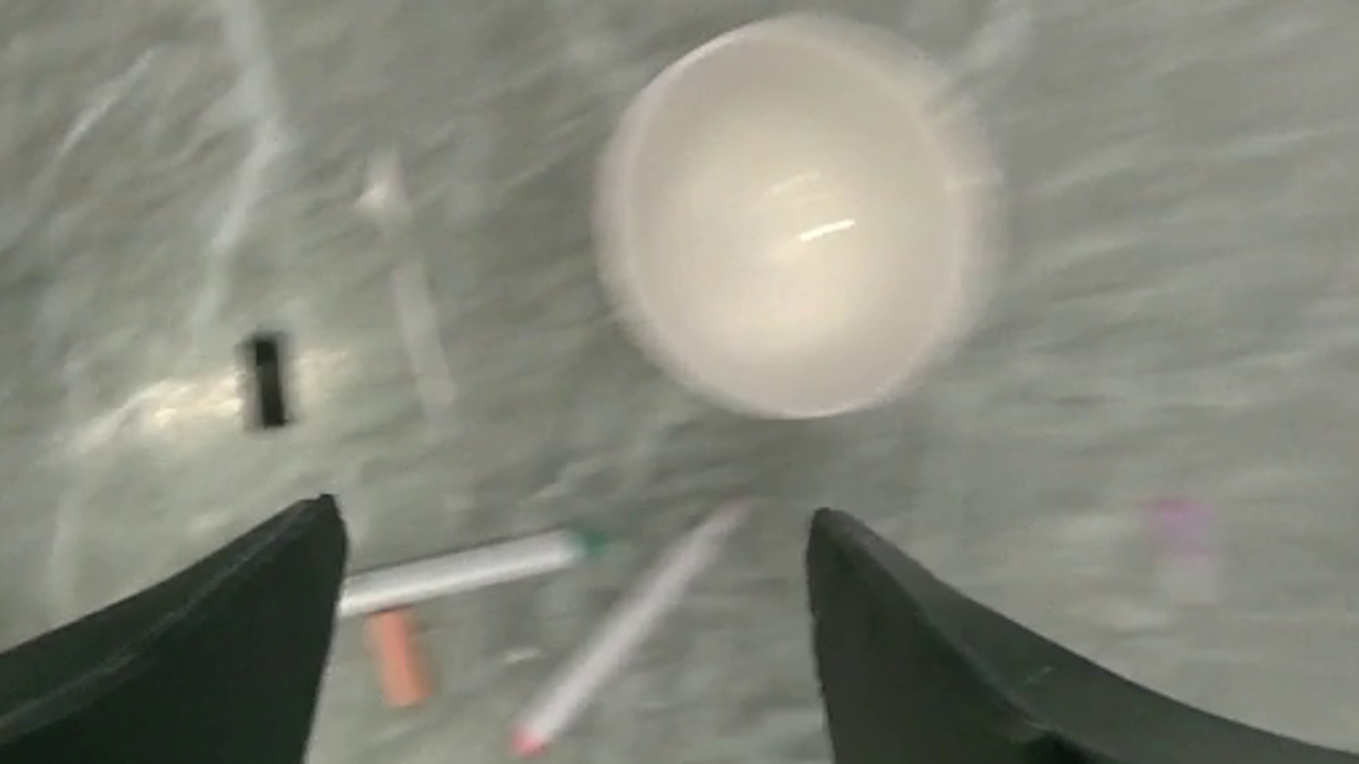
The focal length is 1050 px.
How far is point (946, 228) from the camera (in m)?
0.330
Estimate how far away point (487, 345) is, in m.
0.361
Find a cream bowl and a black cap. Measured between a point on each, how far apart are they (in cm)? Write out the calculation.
Cream bowl: at (794, 220), depth ~ 36.0 cm
Black cap: at (265, 380), depth ~ 34.8 cm
Gap across the image ~ 18.7 cm
Depth gap = 36.0 - 34.8 = 1.2 cm
Distance = sqrt(gap across the image**2 + depth gap**2) = sqrt(18.7**2 + 1.2**2) = 18.7 cm
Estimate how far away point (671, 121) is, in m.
0.319
